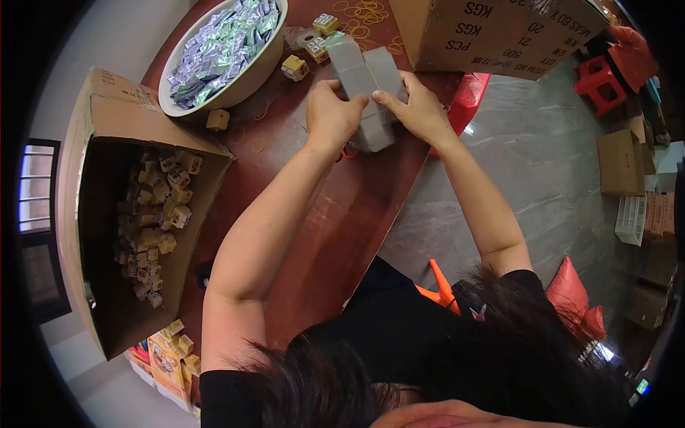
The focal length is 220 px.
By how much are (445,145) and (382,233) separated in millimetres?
196

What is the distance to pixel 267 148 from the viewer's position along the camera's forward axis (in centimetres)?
41.8

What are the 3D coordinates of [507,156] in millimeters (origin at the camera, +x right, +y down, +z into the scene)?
(778, -296, 919)

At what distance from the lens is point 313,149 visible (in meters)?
0.233

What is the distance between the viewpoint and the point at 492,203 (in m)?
0.282

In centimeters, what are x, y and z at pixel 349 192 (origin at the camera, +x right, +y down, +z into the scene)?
(-1.4, -3.9, 40.6)

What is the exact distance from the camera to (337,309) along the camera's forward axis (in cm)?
41.9

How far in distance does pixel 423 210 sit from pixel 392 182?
0.679 m

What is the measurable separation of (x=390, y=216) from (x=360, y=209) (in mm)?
57

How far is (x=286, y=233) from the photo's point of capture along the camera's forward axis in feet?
0.795

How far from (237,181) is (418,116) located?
382 millimetres

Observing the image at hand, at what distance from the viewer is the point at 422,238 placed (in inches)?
40.99

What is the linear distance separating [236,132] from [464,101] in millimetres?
647

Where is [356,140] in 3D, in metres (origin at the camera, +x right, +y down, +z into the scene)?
(-0.002, -0.125, 0.365)

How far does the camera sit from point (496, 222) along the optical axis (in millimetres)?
284

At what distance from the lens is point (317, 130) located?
24.1 centimetres

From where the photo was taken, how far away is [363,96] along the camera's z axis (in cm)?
29.8
